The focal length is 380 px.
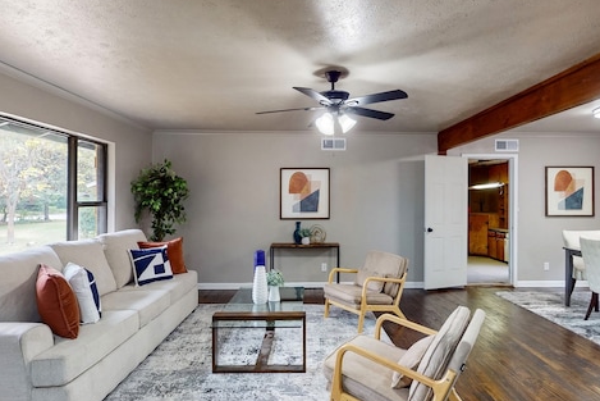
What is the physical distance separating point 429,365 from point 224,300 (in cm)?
371

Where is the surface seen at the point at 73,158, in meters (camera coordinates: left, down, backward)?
(2.52, -0.47, -4.28)

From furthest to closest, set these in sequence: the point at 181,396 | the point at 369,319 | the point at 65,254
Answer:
1. the point at 369,319
2. the point at 65,254
3. the point at 181,396

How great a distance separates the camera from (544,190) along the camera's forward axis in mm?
6027

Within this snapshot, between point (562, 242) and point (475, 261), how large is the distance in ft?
9.09

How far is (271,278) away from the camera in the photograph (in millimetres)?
3747

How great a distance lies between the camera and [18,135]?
3.52m

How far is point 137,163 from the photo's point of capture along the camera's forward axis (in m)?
5.46

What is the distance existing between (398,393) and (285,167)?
4235 mm

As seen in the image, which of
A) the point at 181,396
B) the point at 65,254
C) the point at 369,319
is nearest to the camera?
the point at 181,396

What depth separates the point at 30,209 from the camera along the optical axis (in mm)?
3657

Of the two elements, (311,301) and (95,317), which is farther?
(311,301)

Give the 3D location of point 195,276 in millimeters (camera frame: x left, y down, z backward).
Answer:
(1270, 913, -4659)

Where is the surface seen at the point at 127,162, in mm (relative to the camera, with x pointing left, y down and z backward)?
(2327, -520, -5181)

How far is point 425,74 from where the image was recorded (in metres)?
3.16

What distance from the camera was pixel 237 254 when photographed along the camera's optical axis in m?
5.94

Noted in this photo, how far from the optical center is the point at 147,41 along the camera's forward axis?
2540 mm

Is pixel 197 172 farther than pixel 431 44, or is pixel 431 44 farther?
pixel 197 172

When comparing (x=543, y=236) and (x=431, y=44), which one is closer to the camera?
(x=431, y=44)

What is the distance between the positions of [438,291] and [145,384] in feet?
14.2

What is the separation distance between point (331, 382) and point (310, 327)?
6.06 ft

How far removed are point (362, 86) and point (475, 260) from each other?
22.8ft

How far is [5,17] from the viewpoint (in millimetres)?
2216
